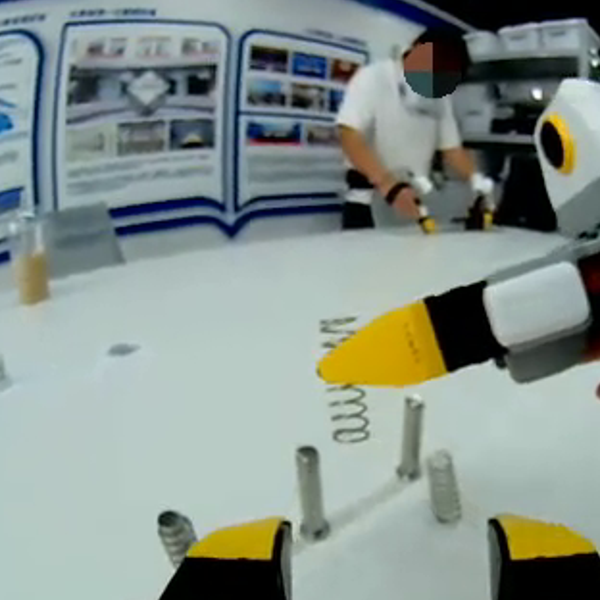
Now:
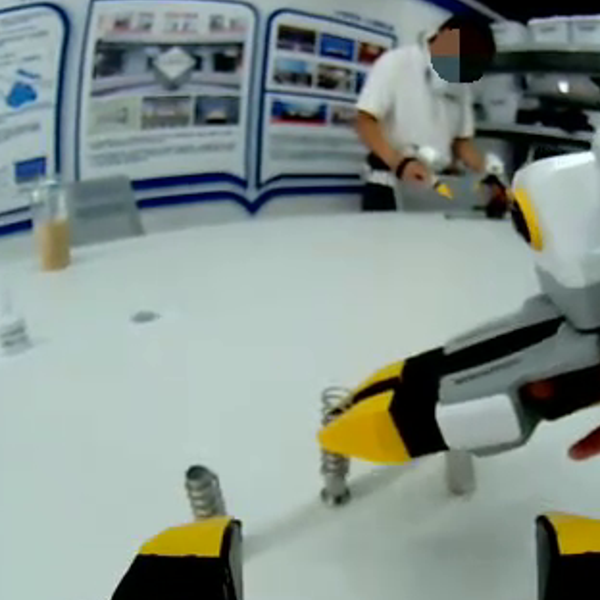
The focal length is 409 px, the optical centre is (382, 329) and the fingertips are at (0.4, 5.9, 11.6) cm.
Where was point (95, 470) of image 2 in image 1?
[76, 512]
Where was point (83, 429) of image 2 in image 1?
[64, 470]
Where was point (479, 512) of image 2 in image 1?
[463, 537]
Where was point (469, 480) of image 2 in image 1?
[453, 508]
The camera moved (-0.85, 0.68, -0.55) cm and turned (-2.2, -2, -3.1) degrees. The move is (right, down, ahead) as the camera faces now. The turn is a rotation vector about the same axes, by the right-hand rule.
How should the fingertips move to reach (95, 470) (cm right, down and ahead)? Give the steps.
Match in image 1: (76, 512)
Lens distortion: too large to triangulate
Depth ≈ 20.5 cm
Right of the camera ≈ -18.6 cm
Down from the camera ≈ 9.1 cm
From the fingertips = (right, down, depth) - fingertips = (-18.6, 9.1, 20.5) - (0.4, 5.9, 11.6) = (-19.0, 3.2, 8.9) cm
Is that point where the fingertips would close? no
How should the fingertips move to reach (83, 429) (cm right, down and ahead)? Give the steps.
Match in image 1: (64, 470)
Lens distortion: too large to triangulate
Depth ≈ 23.7 cm
Right of the camera ≈ -22.1 cm
Down from the camera ≈ 7.4 cm
From the fingertips = (right, down, depth) - fingertips = (-22.1, 7.4, 23.7) - (0.4, 5.9, 11.6) = (-22.5, 1.5, 12.1) cm
Is that point where the fingertips would close? no
